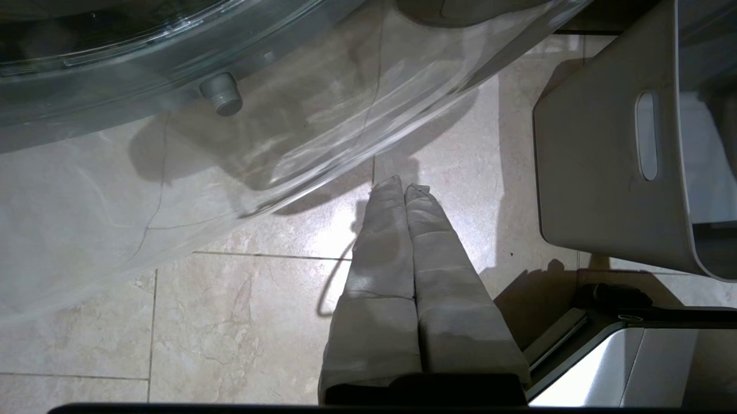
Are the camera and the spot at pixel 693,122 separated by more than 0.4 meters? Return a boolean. true
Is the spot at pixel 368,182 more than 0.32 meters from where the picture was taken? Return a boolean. true
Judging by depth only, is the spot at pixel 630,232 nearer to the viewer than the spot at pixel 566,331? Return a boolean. true
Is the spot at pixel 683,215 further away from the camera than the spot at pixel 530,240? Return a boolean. false
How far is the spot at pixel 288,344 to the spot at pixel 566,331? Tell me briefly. Approximately 0.42 meters.
